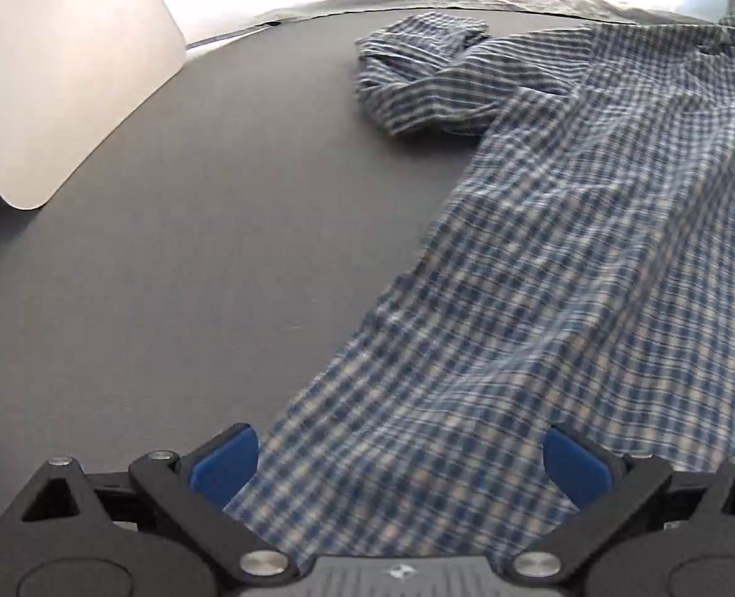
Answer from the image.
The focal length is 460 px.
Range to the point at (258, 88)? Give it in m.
about 0.449m
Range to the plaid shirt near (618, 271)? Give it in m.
about 0.207m
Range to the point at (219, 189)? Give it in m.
about 0.340m
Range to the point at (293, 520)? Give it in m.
about 0.181m
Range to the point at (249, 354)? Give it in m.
about 0.238m
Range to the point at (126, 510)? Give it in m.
about 0.083m
